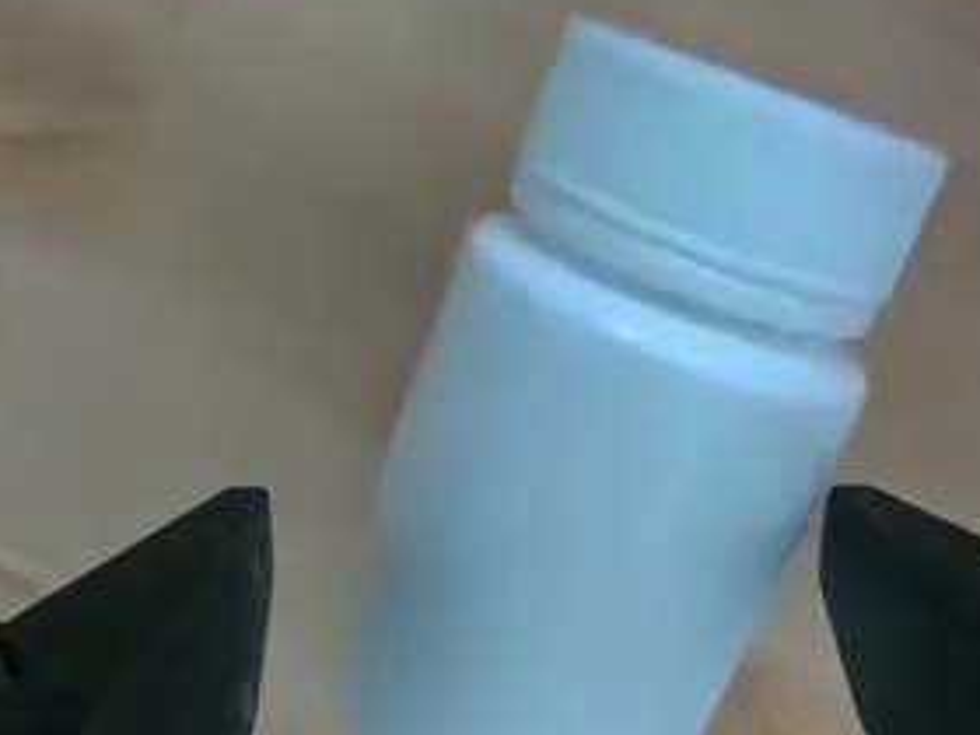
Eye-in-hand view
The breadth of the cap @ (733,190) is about 17 millimeters.
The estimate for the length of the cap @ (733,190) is 33 millimeters.
